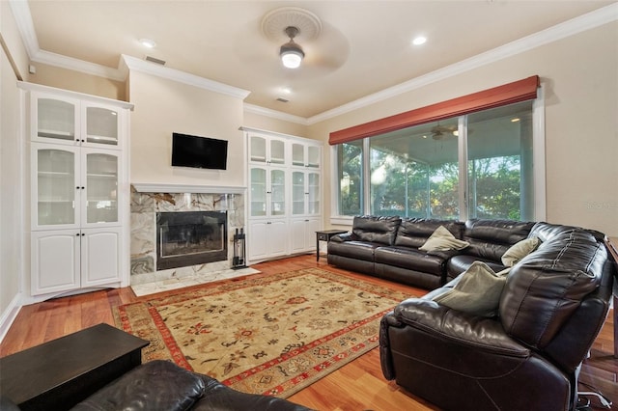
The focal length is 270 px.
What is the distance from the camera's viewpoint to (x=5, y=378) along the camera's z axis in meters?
0.96

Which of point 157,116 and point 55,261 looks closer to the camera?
point 55,261

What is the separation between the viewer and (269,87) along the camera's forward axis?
4.69 meters

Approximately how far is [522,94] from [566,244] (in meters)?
2.78

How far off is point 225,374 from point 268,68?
3.88 m

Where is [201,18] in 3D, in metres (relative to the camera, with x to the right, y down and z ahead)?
(-1.16, -2.02, 2.91)

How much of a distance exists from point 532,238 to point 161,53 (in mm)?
4891

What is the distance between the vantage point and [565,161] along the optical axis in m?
3.12

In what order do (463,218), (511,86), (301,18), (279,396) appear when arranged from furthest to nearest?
(463,218) → (511,86) → (301,18) → (279,396)

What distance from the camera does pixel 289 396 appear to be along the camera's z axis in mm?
1578

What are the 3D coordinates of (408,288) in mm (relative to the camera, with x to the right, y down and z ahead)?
(1309, 1094, 3529)

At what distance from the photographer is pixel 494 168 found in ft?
12.4

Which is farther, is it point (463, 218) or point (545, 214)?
point (463, 218)

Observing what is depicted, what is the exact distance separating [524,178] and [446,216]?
1140 millimetres

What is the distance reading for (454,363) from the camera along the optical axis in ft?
4.33

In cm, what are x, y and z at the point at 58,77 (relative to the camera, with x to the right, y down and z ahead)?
(-340, -174, 366)

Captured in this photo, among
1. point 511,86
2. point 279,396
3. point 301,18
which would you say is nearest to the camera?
point 279,396

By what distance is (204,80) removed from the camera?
4320 millimetres

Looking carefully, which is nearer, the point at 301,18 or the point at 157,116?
the point at 301,18

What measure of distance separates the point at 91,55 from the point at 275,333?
428cm

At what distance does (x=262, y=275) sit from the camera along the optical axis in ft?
13.8

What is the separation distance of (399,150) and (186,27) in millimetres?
3771

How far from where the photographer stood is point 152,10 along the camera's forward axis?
2787 millimetres
